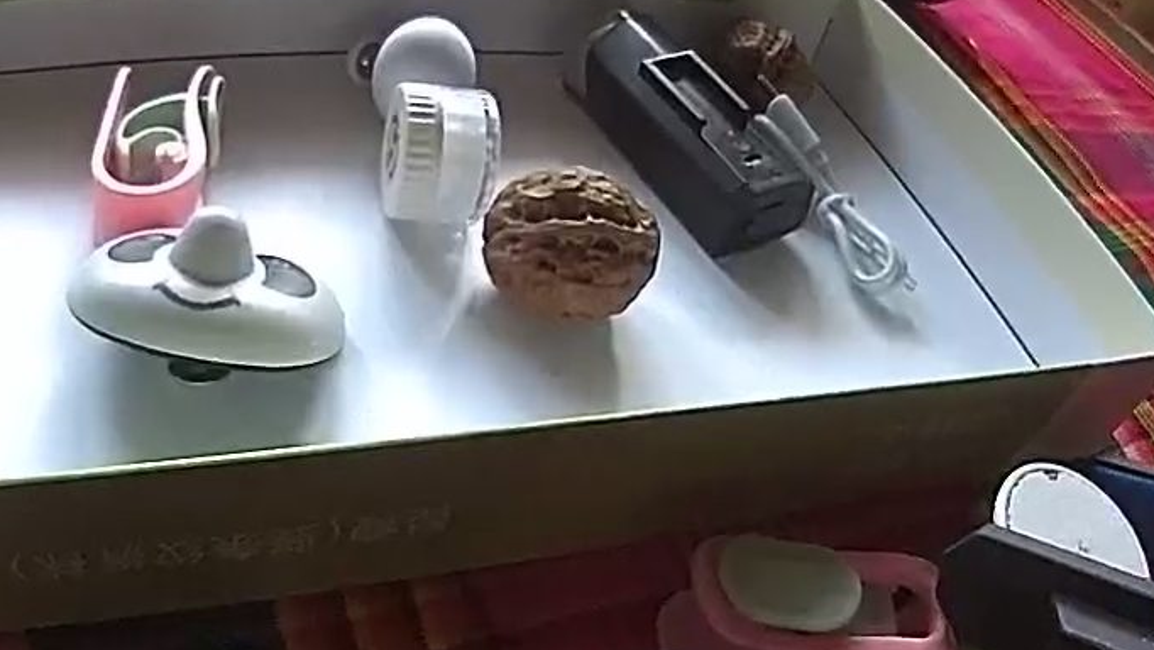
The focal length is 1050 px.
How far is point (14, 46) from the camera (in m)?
0.21
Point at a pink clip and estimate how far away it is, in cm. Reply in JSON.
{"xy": [149, 158], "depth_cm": 18.5}
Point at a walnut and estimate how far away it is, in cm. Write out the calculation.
Location: (572, 242)
Edges: (484, 243), (659, 243)
Apparent size = 659 - 484 = 175 px
True size ≈ 3.1 cm
Distance from the camera = focal length * true size / apparent size = 1050 * 3.1 / 175 = 18.6 cm
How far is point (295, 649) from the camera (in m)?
0.15
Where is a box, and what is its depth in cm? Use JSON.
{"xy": [337, 471], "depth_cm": 12.6}
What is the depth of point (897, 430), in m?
0.16
